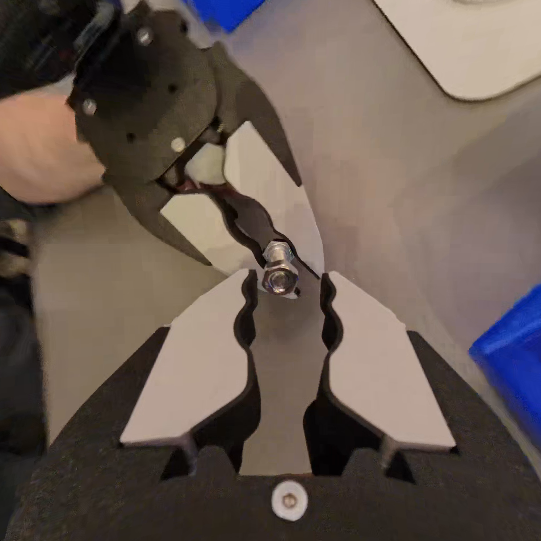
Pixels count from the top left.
camera-to-point at (x=238, y=21) distance = 37.2 cm
closer one (the point at (x=21, y=66), the point at (x=386, y=414)) = the point at (x=386, y=414)
distance the point at (x=307, y=473) to the point at (x=238, y=21) = 46.3 cm
sensor-to-point at (x=516, y=357) distance = 11.2 cm
distance from camera to the point at (x=307, y=473) = 17.3 cm
viewer distance to the point at (x=13, y=294) = 42.9 cm
the point at (x=282, y=82) distance to camera = 31.2 cm
